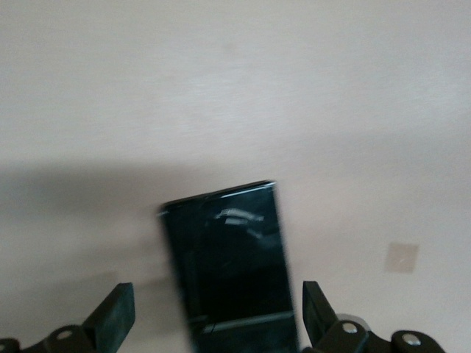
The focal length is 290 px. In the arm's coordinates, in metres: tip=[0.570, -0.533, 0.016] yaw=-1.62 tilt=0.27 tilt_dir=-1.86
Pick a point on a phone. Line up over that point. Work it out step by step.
Phone: pixel (227, 257)
Spot straight below the gripper: (215, 277)
Gap right in the image ≈ 0.007 m
Gap up in the image ≈ 0.011 m
Image right, in the arm's axes = (cos(yaw), sin(yaw)) = (cos(-1.62), sin(-1.62)) = (-0.049, -0.999)
Image up, in the arm's axes = (-sin(yaw), cos(yaw)) = (0.999, -0.049)
Move = gap right * image right + gap up * image up = 0.007 * (-0.049, -0.999) + 0.011 * (0.999, -0.049) = (0.011, -0.008) m
New position = tip + move = (0.570, -0.533) + (0.011, -0.008) = (0.581, -0.541) m
Length of the move = sqrt(0.011^2 + (-0.008)^2) = 0.014 m
Already lined up (within 0.02 m)? 0.014 < 0.02, so yes
